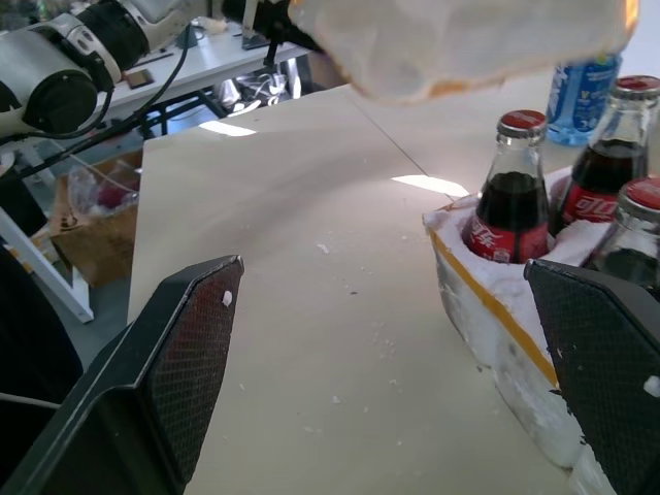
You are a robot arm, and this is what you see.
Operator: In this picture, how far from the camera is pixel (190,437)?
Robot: Roughly 0.068 metres from the viewpoint.
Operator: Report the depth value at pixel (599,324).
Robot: Roughly 0.073 metres.
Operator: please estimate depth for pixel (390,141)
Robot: Maybe 0.616 metres.
